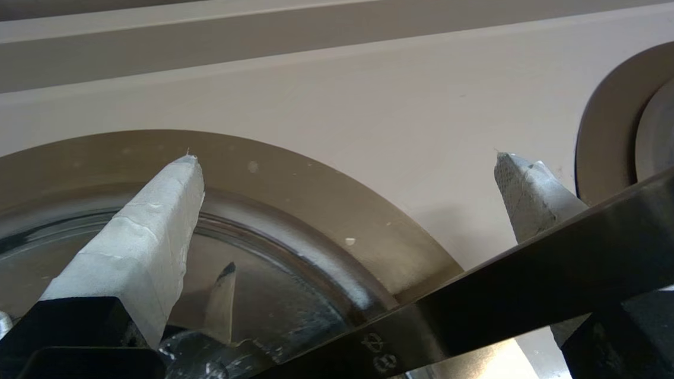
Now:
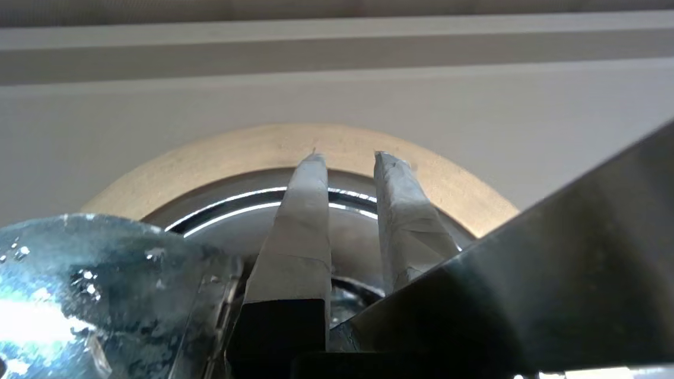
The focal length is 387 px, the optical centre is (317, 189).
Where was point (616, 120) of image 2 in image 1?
[493, 84]
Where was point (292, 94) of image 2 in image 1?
[106, 97]
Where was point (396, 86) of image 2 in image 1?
[236, 76]
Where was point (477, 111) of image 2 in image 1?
[335, 91]
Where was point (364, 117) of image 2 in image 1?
[196, 113]
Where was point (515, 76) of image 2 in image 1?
[377, 51]
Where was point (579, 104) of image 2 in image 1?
[452, 72]
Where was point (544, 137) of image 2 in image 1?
[416, 111]
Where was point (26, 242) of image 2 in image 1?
out of view
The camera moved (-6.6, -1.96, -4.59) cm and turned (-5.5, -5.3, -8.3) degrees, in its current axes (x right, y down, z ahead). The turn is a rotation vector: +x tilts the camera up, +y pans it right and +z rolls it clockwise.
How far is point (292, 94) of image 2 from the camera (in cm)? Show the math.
Same point in image 1: (106, 97)
Lens distortion: small
Corrected for the turn = (106, 97) rotated by (5.5, 5.3, 8.3) degrees = (162, 35)
Parallax in x = 162 − 292 = -130 px
Pixels from centre = 162 − 317 = -155 px
Depth = (focal length × move right − pixels from centre × move ahead) ÷ parallax = (387 × (-6.6) − (-155) × (-4.59)) ÷ (-130) = (-2554.2 − 711.45) ÷ (-130) = -3265.65 ÷ (-130) = 25.1 cm
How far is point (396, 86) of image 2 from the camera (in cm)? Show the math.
Same point in image 1: (236, 76)
Lens distortion: small
Corrected for the turn = (236, 76) rotated by (5.5, 5.3, 8.3) degrees = (291, 28)
Parallax in x = 291 − 396 = -105 px
Pixels from centre = 291 − 317 = -26 px
Depth = (focal length × move right − pixels from centre × move ahead) ÷ parallax = (387 × (-6.6) − (-26) × (-4.59)) ÷ (-105) = (-2554.2 − 119.34) ÷ (-105) = -2673.54 ÷ (-105) = 25.5 cm
